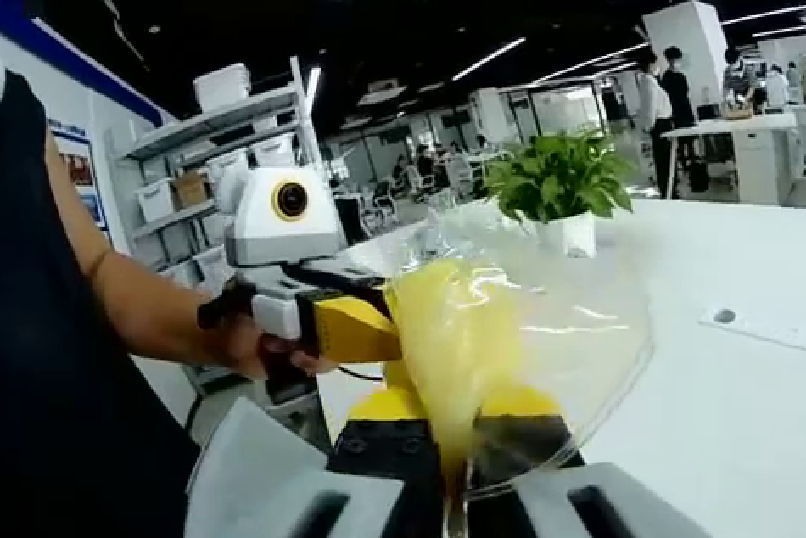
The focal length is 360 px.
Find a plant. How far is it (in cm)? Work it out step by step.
Position in the image: (562, 175)
Edges: (557, 135), (560, 217)
Apparent size = √((560 - 557)² + (217 - 135)²) = 82 px
Actual size ≈ 18.9 cm
Distance from the camera = focal length · actual size / apparent size = 360 · 18.9 / 82 = 83.0 cm
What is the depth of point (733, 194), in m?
2.916
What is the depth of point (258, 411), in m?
0.359
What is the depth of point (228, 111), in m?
1.904
